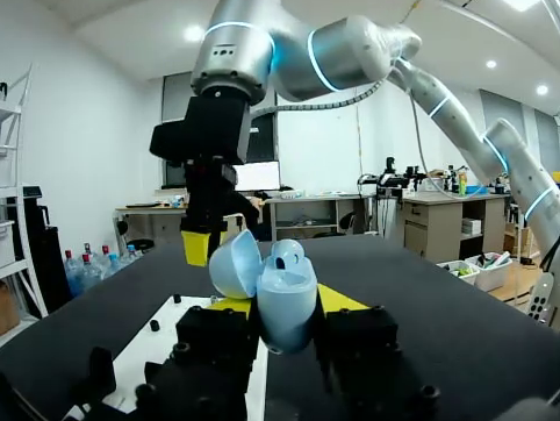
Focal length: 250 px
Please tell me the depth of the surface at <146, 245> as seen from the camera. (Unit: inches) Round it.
85 inches
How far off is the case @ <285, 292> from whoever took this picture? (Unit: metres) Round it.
0.09 metres
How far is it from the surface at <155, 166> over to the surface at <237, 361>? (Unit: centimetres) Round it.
326 centimetres
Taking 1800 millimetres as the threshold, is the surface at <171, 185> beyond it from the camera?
yes
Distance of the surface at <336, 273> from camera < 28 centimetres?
no
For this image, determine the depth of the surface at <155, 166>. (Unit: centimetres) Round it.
284 centimetres
